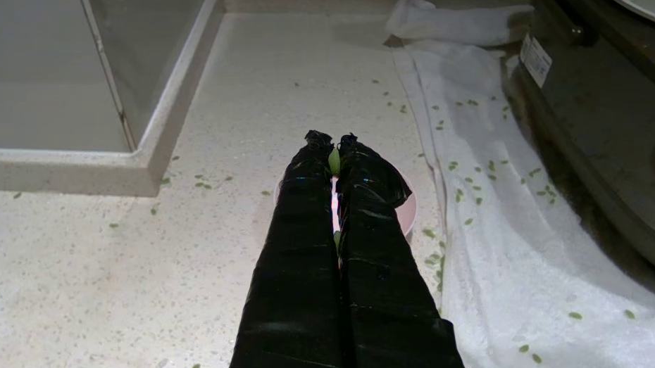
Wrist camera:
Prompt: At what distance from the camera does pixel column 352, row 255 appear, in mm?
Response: 94

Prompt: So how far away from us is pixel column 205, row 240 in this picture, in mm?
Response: 406

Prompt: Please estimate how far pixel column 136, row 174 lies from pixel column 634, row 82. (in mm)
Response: 413

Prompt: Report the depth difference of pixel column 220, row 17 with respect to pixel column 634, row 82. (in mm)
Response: 379

